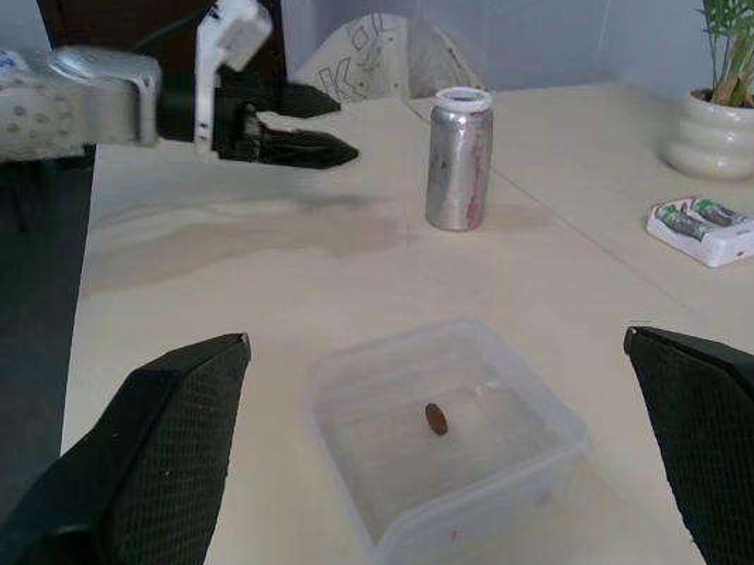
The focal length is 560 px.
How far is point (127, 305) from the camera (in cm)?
39.3
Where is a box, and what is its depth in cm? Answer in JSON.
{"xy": [461, 503], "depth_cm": 24.4}
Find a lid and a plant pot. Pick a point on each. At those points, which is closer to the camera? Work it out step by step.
Lid: at (465, 100), depth ≈ 44.6 cm
Plant pot: at (719, 143), depth ≈ 59.5 cm
Depths: 44.6 < 59.5
Closer to the camera: lid
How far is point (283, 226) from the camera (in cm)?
49.4
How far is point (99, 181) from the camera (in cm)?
56.0
